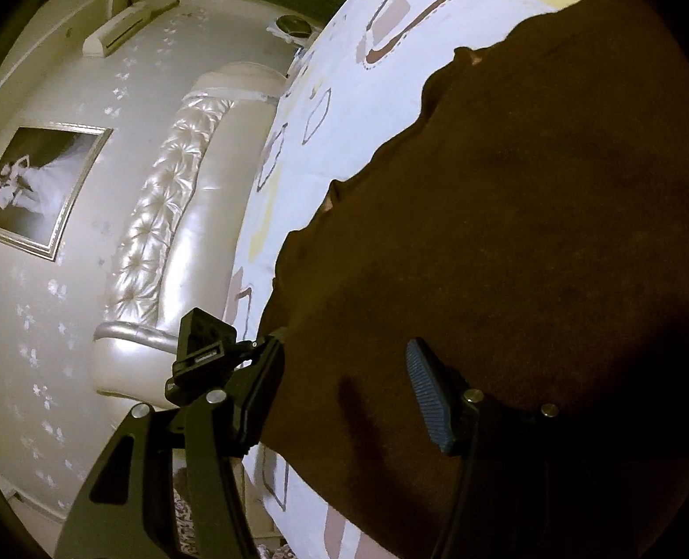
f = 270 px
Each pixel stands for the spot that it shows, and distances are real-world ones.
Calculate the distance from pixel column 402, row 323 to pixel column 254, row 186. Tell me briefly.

About 98.9 centimetres apart.

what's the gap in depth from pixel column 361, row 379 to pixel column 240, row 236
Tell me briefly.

79.0 centimetres behind.

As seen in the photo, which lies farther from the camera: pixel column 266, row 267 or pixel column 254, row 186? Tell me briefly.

Farther: pixel column 254, row 186

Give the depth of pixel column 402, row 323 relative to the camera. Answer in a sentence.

Pixel column 402, row 323 sits about 13.4 centimetres away.

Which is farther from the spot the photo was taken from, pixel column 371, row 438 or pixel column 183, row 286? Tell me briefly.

Pixel column 183, row 286, I'd say.

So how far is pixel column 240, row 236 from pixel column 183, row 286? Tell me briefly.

Looks like 28.4 centimetres.

